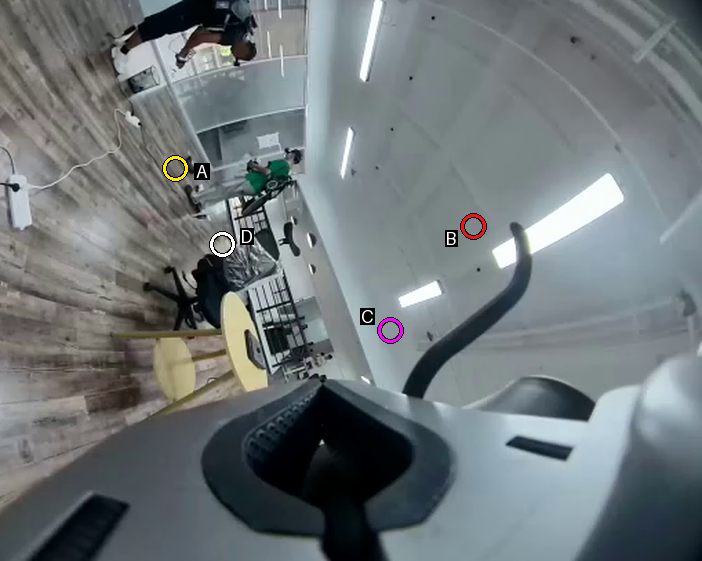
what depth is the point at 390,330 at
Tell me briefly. It's 15.7 ft away.
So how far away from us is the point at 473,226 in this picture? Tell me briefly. Maybe 9.4 ft.
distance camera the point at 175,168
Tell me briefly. 6.4 ft from the camera.
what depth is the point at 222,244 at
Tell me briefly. 11.3 ft, roughly.
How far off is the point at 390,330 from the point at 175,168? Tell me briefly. approx 16.4 ft
